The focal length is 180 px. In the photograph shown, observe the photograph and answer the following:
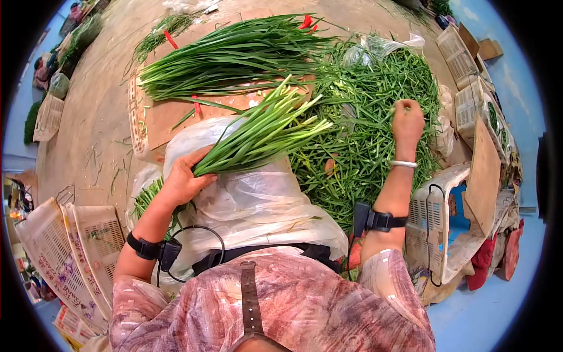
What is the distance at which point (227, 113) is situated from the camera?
40.5 cm

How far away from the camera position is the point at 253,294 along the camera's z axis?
0.626ft

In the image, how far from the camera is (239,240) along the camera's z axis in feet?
1.128

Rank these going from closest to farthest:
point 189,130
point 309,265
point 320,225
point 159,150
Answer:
1. point 309,265
2. point 189,130
3. point 320,225
4. point 159,150

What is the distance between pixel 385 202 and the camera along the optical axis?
0.299 metres

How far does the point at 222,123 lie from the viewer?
355mm

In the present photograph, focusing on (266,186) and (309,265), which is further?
(266,186)

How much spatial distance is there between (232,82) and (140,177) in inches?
28.12

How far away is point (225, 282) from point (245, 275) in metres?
0.031

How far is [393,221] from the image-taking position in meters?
0.277

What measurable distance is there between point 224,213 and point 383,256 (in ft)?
1.025

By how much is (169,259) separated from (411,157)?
19.64 inches

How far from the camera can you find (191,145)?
0.339m

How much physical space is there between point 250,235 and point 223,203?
8.7cm

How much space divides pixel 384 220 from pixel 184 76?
0.555m

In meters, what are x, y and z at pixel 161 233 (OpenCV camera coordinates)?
(-0.210, 0.102, 0.270)

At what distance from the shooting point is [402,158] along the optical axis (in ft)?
0.906

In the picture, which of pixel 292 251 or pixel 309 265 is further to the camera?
pixel 292 251

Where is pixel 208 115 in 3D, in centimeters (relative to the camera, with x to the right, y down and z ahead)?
(-17.0, -15.6, 40.6)

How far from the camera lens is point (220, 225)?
1.194 ft

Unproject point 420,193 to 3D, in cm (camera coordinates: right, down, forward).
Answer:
(64.4, 6.9, 61.4)

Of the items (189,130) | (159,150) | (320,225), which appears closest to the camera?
(189,130)

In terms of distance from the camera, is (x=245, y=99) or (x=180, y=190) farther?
(x=245, y=99)
